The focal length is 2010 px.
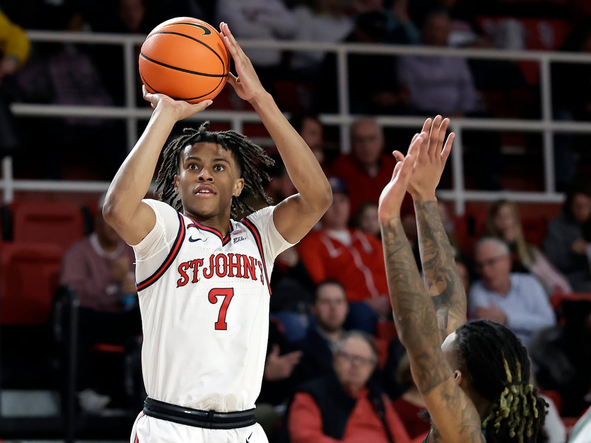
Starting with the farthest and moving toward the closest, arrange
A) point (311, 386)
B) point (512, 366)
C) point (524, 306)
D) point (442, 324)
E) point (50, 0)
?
1. point (50, 0)
2. point (524, 306)
3. point (311, 386)
4. point (442, 324)
5. point (512, 366)

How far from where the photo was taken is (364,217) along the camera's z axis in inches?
601

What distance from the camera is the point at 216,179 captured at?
288 inches

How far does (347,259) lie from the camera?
1461 cm

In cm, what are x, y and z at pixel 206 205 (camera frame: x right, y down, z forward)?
(-32, -6, 725)

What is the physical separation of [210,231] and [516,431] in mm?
2107

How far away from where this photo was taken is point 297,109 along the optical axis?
18.2m

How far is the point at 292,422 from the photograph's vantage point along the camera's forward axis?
1148 cm

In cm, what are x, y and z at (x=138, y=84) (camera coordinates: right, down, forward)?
(-134, -117, 1717)

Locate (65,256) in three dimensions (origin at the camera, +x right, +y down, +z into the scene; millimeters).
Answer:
(-1520, 230, 13289)

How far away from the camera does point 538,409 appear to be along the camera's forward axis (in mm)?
5570

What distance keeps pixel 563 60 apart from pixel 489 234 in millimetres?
3173

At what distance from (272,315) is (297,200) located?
588 cm

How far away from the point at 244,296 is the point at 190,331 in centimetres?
27

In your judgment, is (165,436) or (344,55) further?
(344,55)

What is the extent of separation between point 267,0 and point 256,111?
11.3 metres

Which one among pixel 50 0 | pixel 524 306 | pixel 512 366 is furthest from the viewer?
pixel 50 0

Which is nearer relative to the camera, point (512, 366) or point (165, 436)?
point (512, 366)

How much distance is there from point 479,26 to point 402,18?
202cm

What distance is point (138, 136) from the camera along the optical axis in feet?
56.6

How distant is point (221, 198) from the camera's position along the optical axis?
24.1 ft

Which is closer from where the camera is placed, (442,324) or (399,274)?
(399,274)

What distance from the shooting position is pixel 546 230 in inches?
680
